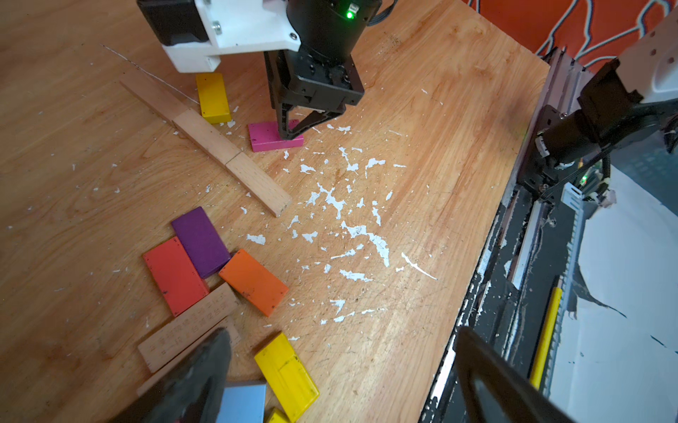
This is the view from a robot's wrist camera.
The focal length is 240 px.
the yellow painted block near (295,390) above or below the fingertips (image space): below
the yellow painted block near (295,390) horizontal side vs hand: left
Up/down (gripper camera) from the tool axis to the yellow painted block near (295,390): down
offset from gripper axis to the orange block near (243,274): left: 94mm, down: 69mm
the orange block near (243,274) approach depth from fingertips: 110mm
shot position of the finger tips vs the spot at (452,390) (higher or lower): higher
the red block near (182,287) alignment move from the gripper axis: left: 143mm, down: 69mm
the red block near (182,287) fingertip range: 185mm
